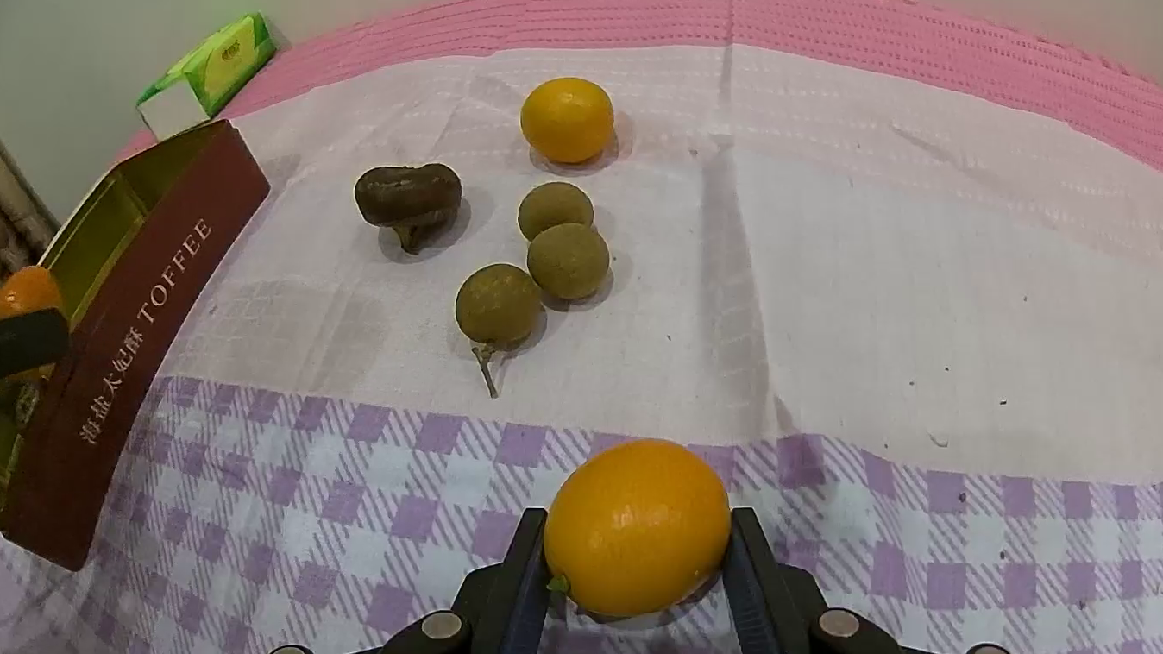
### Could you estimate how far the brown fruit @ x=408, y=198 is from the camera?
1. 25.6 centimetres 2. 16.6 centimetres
2

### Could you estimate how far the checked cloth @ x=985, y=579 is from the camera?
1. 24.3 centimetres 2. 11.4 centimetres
2

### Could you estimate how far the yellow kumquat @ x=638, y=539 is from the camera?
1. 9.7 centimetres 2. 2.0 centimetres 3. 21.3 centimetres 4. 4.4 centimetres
1

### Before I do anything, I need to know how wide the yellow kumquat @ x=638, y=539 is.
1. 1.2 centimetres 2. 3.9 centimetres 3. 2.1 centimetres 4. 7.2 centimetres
2

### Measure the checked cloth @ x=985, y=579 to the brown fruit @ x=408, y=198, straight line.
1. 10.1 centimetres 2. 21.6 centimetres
2

